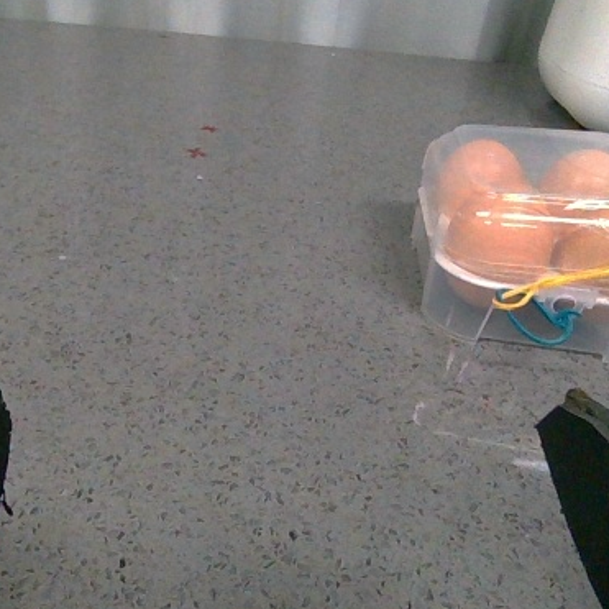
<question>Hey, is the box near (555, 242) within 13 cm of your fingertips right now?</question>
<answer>no</answer>
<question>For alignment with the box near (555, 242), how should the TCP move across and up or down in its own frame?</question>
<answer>right 12.6 cm and down 4.9 cm</answer>
